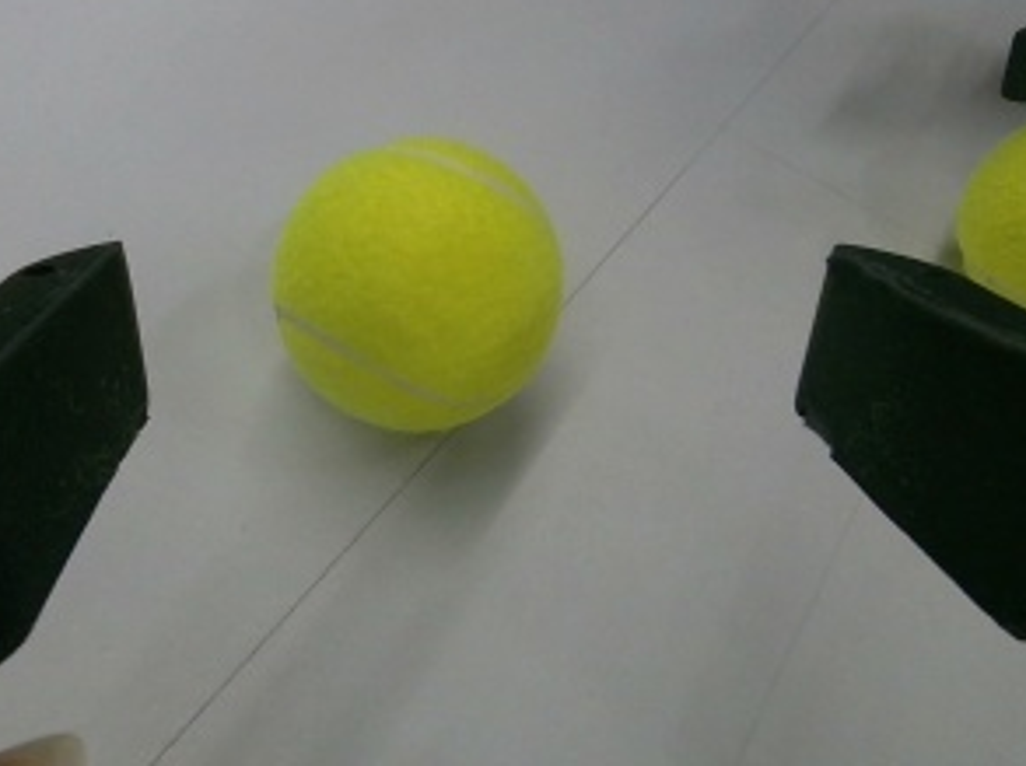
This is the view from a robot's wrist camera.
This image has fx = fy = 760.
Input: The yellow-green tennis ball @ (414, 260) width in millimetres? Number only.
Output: 60
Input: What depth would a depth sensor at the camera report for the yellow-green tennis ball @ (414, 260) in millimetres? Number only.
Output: 146
